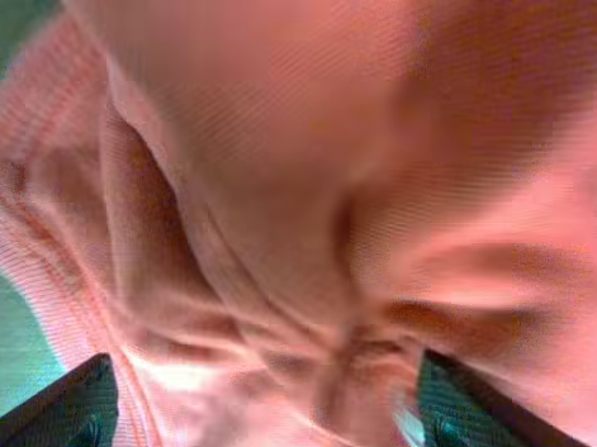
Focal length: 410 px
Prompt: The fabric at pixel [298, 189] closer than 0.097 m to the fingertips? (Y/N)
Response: Y

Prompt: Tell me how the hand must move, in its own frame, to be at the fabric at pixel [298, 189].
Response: right by 0.008 m, then up by 0.036 m, then forward by 0.024 m

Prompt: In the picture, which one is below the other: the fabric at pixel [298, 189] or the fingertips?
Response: the fingertips

